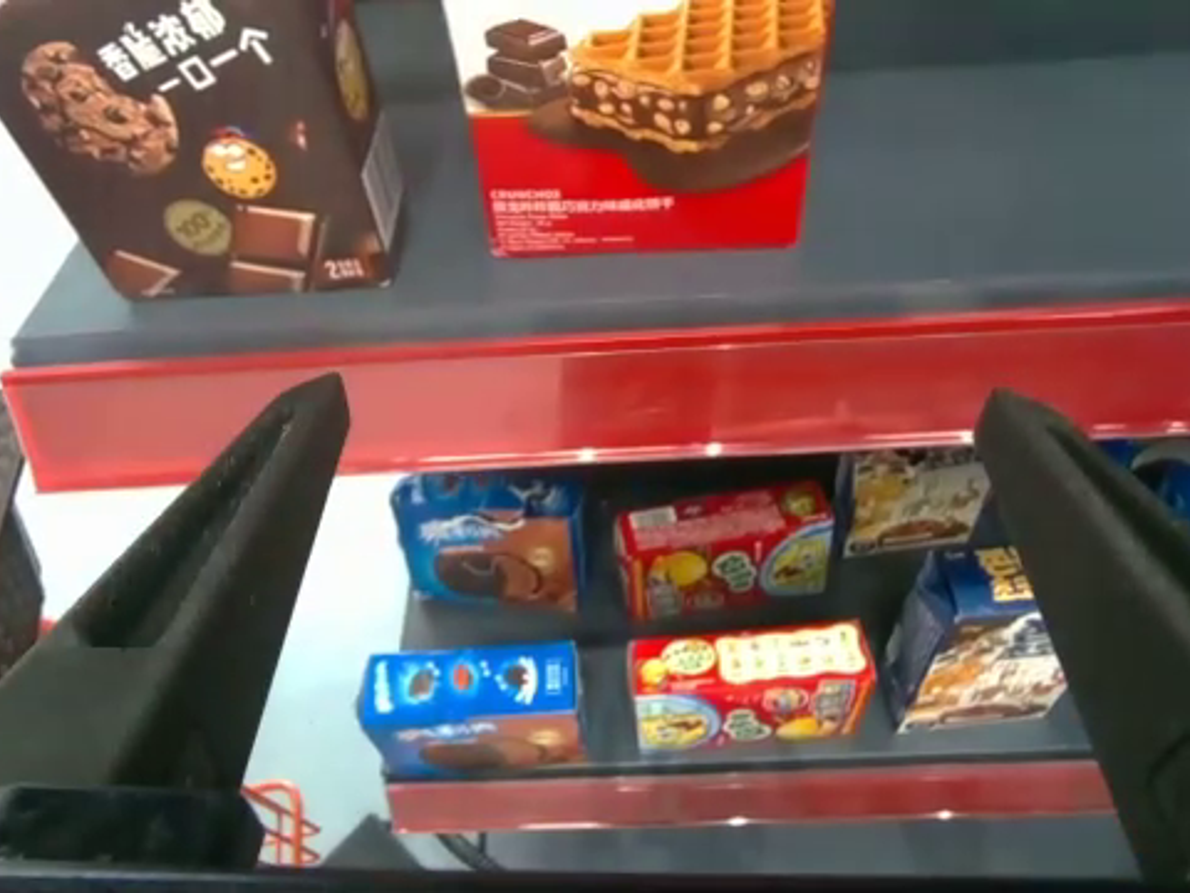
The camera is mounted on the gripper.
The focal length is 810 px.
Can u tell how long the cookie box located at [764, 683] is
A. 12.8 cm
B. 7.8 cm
A. 12.8 cm
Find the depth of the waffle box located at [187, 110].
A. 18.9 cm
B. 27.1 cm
A. 18.9 cm
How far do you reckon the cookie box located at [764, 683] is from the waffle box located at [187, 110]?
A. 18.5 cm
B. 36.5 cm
B. 36.5 cm
